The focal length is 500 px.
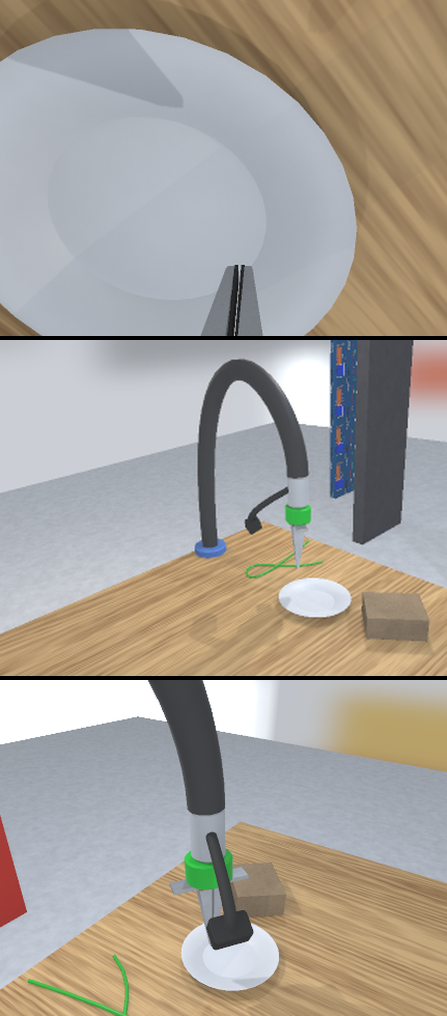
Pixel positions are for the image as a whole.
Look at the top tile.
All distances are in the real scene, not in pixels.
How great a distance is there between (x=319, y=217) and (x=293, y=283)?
1.41 inches

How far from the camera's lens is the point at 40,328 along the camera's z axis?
0.226 m

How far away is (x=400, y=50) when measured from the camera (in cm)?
16.2

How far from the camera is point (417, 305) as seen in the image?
0.700 feet

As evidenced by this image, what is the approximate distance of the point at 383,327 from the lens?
0.223 meters

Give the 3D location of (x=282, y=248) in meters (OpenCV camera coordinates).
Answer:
(0.024, 0.033, 0.198)

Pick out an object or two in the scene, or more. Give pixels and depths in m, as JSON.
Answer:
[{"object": "plate", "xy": [143, 195], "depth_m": 0.199}]

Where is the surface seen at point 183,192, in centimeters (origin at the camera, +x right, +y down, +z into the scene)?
(-1.5, 0.9, 19.6)

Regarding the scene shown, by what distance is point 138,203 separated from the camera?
0.202 meters

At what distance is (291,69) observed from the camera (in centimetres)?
17.0

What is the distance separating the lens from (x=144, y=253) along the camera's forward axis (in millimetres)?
214

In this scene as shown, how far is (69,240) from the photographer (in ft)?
0.707
